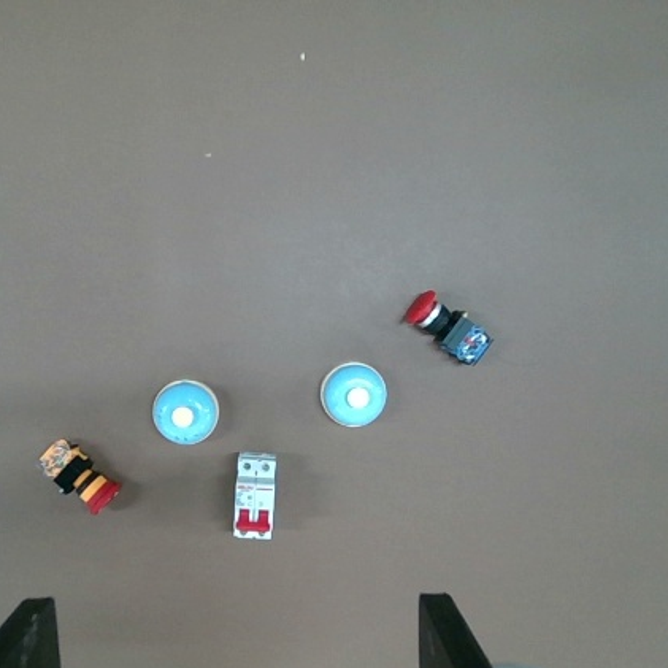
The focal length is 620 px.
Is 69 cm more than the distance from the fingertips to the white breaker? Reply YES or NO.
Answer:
YES
